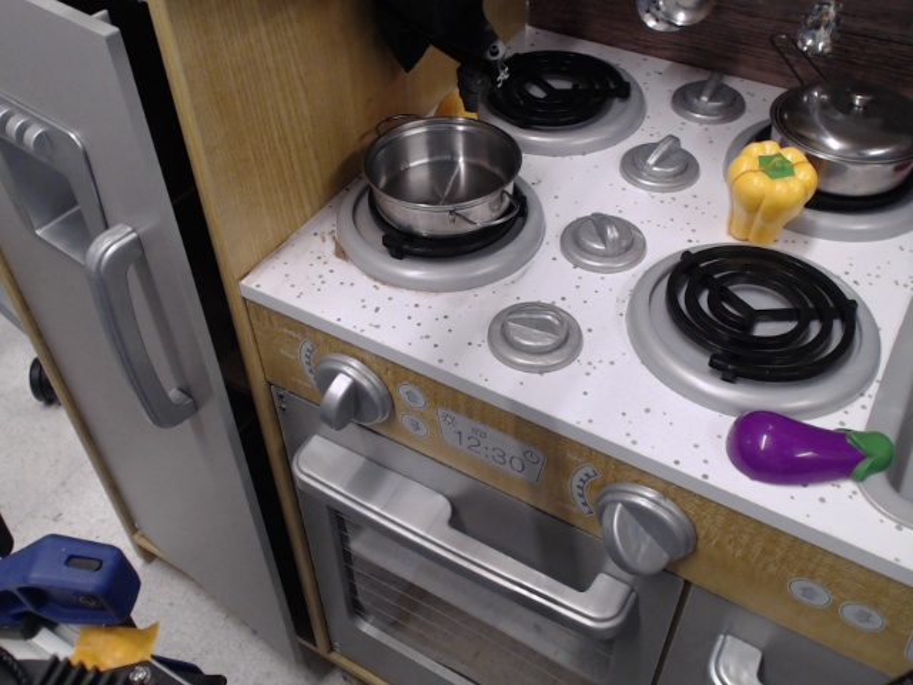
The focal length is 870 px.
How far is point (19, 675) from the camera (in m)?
0.27
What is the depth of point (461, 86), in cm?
54.4
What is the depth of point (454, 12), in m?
0.51
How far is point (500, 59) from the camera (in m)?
0.51
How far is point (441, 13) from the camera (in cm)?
50.1
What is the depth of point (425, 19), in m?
0.51
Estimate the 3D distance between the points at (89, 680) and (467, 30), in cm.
40.3
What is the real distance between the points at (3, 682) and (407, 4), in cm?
40.5
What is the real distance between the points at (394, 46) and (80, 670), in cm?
42.5
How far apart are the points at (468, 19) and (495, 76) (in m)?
0.04
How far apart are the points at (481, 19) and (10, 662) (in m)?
0.42
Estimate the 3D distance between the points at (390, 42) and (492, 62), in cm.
9.0
